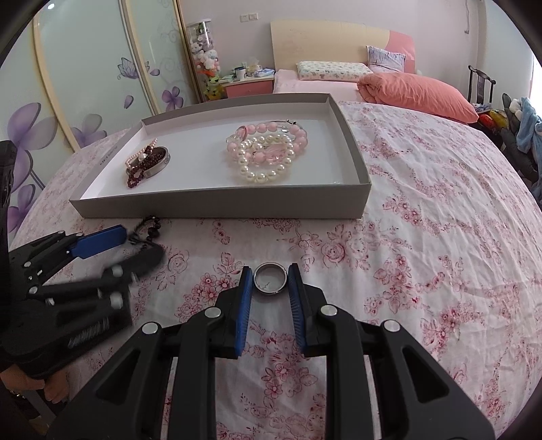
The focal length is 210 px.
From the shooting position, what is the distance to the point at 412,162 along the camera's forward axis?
7.36 inches

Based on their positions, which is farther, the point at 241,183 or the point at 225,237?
the point at 241,183

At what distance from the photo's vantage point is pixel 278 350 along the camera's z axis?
9.8cm

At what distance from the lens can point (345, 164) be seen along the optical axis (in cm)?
18.3

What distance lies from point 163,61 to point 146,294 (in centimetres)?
195.1

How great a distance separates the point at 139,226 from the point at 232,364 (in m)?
0.140

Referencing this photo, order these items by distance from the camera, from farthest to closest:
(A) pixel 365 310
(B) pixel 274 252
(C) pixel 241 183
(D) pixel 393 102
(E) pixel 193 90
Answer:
(E) pixel 193 90 → (D) pixel 393 102 → (C) pixel 241 183 → (B) pixel 274 252 → (A) pixel 365 310

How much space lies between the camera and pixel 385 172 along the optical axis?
180 mm

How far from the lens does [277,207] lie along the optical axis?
0.471ft

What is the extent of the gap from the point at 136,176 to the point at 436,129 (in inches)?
17.89

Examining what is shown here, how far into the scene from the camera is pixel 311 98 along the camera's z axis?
258 millimetres

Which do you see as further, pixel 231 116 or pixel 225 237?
pixel 231 116

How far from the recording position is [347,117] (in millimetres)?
264

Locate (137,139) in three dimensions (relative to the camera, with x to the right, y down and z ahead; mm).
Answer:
(-231, -140, 290)

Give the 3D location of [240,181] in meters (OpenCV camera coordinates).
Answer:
(-0.028, -0.036, 0.190)

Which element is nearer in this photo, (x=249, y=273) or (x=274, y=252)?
(x=249, y=273)

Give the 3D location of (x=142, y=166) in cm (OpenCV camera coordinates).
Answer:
(-15.9, -6.7, 21.8)

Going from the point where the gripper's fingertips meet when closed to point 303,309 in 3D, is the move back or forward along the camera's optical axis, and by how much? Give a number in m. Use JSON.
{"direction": "back", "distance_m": 0.048}

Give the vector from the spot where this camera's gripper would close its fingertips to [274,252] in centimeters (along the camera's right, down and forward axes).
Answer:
(0.1, -1.4, 1.0)

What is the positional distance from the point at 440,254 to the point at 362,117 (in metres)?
0.227

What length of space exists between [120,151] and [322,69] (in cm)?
166.7

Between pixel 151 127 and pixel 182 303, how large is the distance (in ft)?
1.054

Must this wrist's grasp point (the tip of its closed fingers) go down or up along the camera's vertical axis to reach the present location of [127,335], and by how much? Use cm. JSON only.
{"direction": "down", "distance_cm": 4.5}

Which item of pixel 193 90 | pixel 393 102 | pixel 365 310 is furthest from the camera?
pixel 193 90

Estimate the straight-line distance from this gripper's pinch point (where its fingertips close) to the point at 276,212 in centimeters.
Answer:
4.6

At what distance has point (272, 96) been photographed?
264mm

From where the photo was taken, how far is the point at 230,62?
166.4cm
